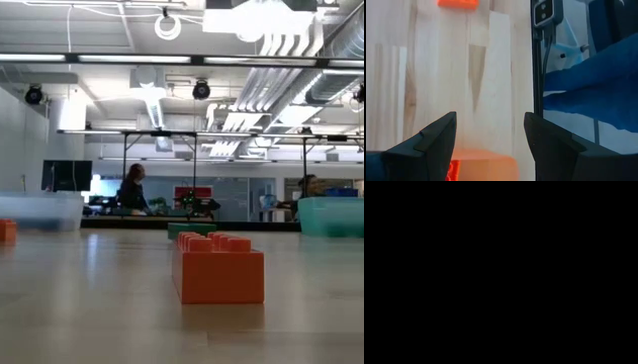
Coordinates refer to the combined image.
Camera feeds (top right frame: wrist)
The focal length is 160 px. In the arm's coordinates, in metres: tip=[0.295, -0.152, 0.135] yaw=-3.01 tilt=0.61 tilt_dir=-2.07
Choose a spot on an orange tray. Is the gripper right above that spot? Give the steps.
Orange tray: pixel (482, 168)
Going straight down, the gripper lands at: (447, 116)
Gap right in the image ≈ 0.061 m
Gap up in the image ≈ -0.086 m
Image right, in the arm's axes = (cos(yaw), sin(yaw)) = (cos(-3.01), sin(-3.01)) = (-0.991, -0.131)
Image up, in the arm's axes = (-sin(yaw), cos(yaw)) = (0.131, -0.991)
Move = gap right · image right + gap up · image up = 0.061 · (-0.991, -0.131) + (-0.086) · (0.131, -0.991) = (-0.072, 0.077) m
Goal = tip + move = (0.295, -0.152) + (-0.072, 0.077) = (0.223, -0.075) m
Length of the move = √((-0.072)² + 0.077²) = 0.105 m
Lined up (within 0.02 m)? 0.105 ≥ 0.02, so no
